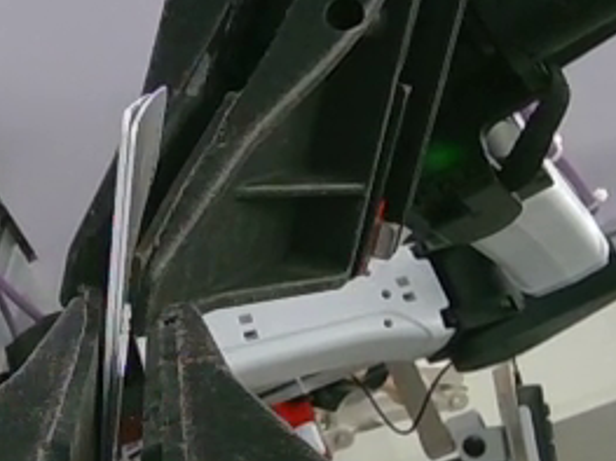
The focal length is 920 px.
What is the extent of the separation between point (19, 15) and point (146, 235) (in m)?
0.61

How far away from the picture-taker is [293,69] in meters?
0.19

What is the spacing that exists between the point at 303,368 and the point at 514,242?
150mm

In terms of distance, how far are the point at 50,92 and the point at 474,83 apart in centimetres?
50.3

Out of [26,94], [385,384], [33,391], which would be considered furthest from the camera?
[385,384]

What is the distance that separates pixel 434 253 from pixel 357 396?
1.598 ft

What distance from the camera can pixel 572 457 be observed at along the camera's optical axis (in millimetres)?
3093

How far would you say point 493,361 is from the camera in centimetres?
61.3

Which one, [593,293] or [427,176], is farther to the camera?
[593,293]

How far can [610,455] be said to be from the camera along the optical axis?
3.13m

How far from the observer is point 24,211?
80.5cm

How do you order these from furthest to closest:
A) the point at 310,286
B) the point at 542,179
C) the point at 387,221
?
the point at 542,179, the point at 387,221, the point at 310,286

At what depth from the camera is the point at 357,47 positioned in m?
0.21

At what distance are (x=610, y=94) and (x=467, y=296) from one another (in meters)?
0.33

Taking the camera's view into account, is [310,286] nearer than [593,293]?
Yes

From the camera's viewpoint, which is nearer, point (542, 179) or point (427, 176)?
point (427, 176)

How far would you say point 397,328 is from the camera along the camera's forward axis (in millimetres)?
566

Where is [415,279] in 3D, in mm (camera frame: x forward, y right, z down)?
(583, 65, 30)

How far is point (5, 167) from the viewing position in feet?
2.56

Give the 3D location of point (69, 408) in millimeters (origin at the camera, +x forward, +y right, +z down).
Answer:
(96, -26, 19)

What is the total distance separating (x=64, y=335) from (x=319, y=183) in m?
0.10

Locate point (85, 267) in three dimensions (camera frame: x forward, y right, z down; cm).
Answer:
(16.9, -4.2, 0.7)

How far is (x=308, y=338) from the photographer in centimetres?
55.7
